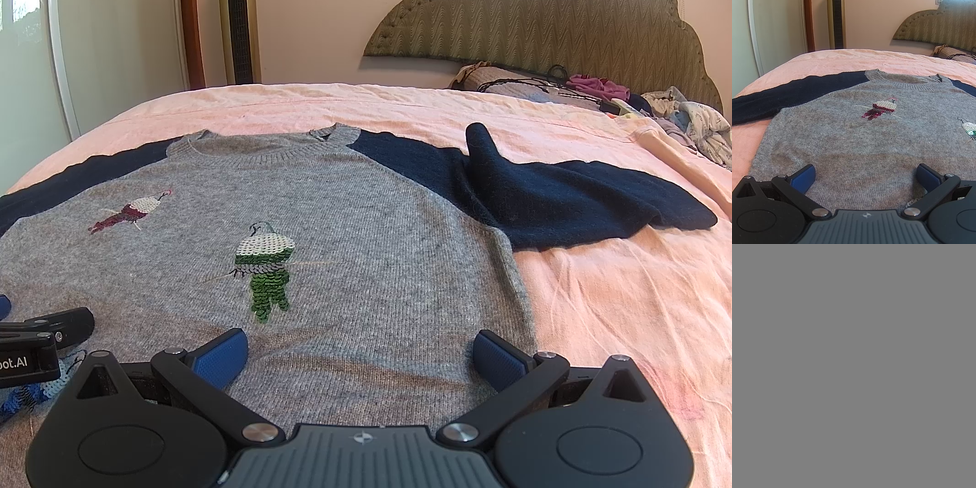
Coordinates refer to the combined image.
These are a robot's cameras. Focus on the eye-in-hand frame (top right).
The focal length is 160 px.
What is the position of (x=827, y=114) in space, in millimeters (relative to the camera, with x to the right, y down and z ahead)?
(-36, -10, 209)

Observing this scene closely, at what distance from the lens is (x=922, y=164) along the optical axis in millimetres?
123

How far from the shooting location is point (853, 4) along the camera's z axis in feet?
3.440

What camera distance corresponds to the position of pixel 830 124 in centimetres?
19.1

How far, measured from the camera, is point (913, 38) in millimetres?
1125

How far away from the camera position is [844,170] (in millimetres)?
137

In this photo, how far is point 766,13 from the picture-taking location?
0.651 m

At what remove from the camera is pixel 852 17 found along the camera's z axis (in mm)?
1115

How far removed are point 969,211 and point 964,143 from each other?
0.137 metres

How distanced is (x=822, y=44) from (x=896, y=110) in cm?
135.2

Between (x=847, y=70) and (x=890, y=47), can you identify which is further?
(x=890, y=47)

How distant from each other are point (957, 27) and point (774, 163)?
1549mm

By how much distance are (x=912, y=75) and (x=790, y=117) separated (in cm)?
28.7

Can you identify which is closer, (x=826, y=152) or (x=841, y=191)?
(x=841, y=191)

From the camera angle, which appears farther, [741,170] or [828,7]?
[828,7]

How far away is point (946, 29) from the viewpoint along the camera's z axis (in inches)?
39.61

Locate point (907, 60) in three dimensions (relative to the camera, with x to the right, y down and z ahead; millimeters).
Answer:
(167, -200, 454)
